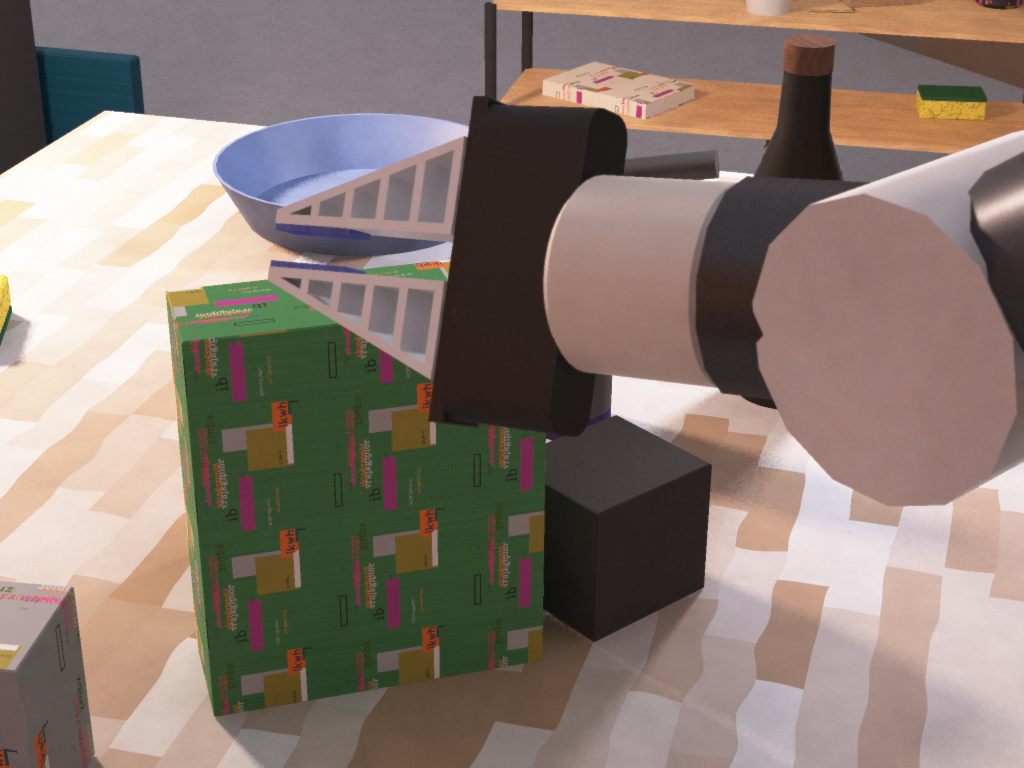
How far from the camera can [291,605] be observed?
807mm

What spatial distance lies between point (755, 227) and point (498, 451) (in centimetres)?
34.4

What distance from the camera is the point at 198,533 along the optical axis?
77.6 centimetres

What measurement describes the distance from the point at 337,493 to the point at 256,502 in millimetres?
37

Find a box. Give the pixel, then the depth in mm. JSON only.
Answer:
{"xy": [621, 526], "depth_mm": 859}

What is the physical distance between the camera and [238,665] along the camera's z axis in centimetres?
81.3

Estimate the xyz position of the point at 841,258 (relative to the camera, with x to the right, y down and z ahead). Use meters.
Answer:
(0.084, -0.032, 0.443)

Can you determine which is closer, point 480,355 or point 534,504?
point 480,355

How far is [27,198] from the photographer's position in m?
1.444

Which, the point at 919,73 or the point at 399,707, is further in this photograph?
the point at 919,73

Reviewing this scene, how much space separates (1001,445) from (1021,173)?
6.6 cm

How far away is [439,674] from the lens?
2.784ft

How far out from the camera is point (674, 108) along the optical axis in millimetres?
2606

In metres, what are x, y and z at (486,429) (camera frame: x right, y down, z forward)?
(-0.012, 0.021, 0.796)

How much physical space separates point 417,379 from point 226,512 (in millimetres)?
104

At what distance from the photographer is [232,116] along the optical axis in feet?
13.694

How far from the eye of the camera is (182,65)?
4.559 m

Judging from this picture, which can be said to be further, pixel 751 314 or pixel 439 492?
pixel 439 492
